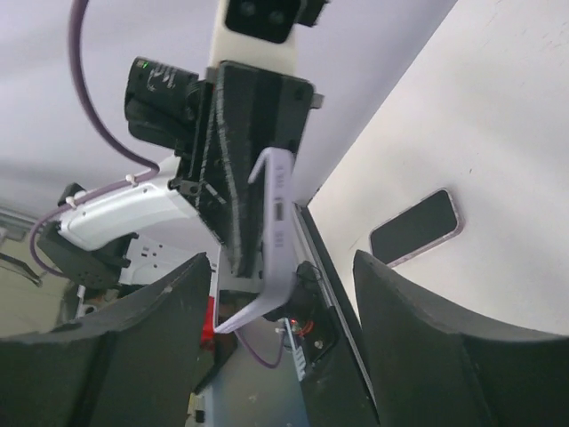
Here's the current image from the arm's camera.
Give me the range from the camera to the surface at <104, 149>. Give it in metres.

0.728 m

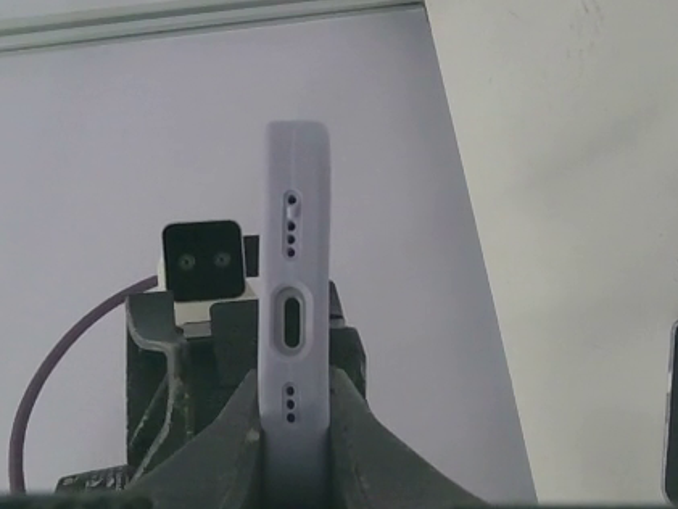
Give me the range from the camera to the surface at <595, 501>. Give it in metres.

0.582 m

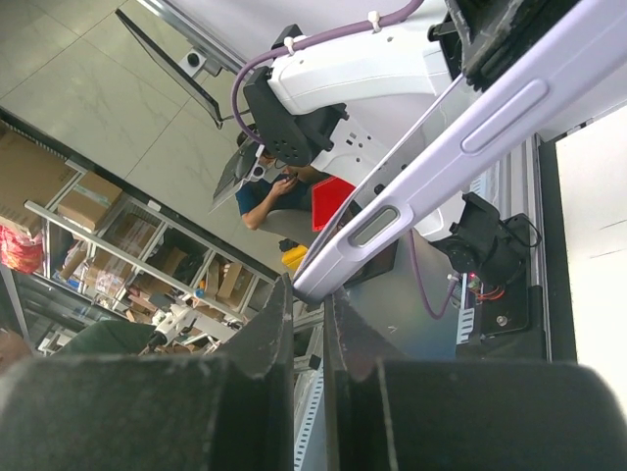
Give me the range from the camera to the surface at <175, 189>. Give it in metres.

2.705 m

